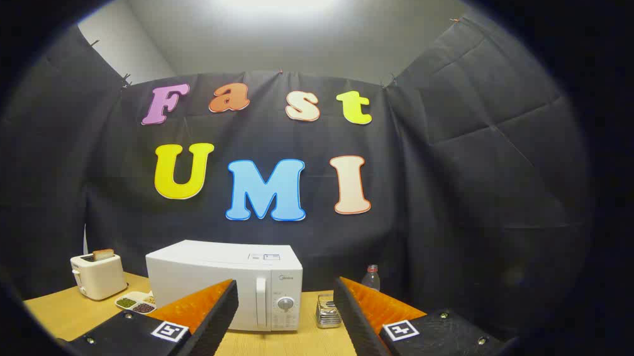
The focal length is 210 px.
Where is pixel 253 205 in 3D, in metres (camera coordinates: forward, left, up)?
(0.831, 0.268, -0.132)

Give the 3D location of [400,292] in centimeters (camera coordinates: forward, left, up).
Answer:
(72.1, -39.3, -56.0)

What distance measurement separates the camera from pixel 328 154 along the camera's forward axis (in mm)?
946

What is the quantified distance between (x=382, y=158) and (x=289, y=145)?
44.0 centimetres

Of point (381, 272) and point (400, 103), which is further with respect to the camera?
point (400, 103)

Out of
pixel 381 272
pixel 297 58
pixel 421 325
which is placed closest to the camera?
pixel 421 325

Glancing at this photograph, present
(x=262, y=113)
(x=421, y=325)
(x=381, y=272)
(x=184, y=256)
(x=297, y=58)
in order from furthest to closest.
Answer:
(x=297, y=58) → (x=262, y=113) → (x=381, y=272) → (x=184, y=256) → (x=421, y=325)

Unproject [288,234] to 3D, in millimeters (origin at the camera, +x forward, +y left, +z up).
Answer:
(822, 116, -270)

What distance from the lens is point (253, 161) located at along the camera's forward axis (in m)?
0.891

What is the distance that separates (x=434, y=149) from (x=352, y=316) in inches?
32.17

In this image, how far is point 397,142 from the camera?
98.8cm

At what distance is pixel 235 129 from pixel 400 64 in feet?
6.953

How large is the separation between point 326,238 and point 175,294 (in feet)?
2.039

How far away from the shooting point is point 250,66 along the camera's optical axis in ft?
6.065

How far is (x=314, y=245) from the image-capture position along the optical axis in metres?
0.808

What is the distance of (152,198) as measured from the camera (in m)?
0.717

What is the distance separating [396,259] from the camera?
0.774 meters

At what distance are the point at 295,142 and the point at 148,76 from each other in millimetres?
1999

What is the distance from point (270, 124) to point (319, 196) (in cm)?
46.8

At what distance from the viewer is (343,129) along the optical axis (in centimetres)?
100.9

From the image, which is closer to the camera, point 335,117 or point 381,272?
point 381,272

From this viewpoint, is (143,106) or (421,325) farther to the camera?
(143,106)

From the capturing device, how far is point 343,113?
1.053 m
